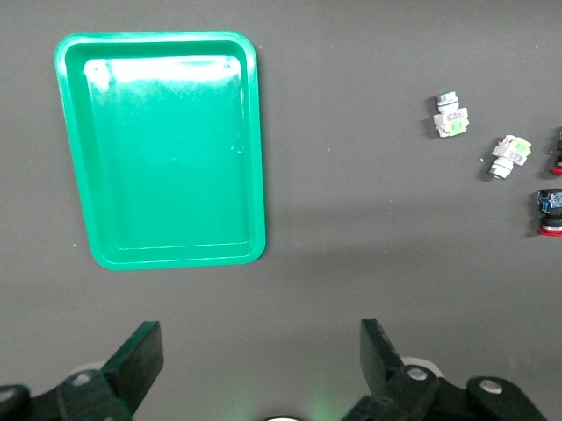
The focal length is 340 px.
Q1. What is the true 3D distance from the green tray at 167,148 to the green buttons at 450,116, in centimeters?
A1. About 43.0 centimeters.

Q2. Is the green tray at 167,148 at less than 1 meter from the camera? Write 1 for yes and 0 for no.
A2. 1

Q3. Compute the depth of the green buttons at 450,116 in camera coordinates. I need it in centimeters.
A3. The depth is 51.0 centimeters.

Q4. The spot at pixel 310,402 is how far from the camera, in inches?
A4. The depth is 25.7 inches.

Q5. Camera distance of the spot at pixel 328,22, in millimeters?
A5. It's 480 millimeters away.

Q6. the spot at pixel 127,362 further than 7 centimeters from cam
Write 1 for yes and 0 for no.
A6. 1

